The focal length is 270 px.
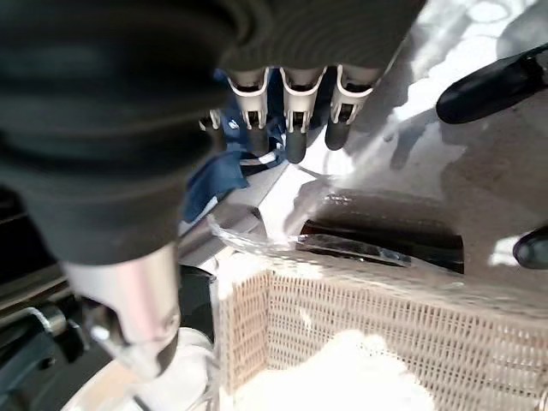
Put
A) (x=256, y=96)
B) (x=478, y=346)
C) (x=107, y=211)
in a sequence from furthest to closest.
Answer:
(x=478, y=346) → (x=256, y=96) → (x=107, y=211)

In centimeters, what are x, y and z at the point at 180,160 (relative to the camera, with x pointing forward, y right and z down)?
(6.1, -1.8, -1.3)

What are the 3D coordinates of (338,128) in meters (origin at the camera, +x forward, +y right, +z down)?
(0.152, 0.044, -0.051)

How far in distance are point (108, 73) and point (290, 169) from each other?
605mm

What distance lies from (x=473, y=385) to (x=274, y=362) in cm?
25.9

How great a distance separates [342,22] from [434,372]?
413mm

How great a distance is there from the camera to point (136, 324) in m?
0.081

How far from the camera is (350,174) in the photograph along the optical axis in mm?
581

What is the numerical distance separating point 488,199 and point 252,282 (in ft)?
1.476

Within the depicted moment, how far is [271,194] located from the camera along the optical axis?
688mm

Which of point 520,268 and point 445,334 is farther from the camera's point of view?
point 520,268

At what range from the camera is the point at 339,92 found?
12.7 cm

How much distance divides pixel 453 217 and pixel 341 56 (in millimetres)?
568

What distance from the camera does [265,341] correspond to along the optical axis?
427 mm

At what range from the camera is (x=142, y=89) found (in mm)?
48

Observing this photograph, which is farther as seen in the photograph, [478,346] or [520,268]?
[520,268]

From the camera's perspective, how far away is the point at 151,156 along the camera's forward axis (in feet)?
0.186

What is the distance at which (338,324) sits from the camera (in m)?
0.396

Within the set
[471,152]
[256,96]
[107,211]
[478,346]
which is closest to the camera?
[107,211]

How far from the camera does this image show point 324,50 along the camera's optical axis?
0.073m

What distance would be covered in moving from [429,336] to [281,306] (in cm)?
20.1

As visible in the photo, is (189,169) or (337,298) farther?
(337,298)

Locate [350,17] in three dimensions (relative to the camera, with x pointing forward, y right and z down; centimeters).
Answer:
(6.5, 2.2, -4.8)
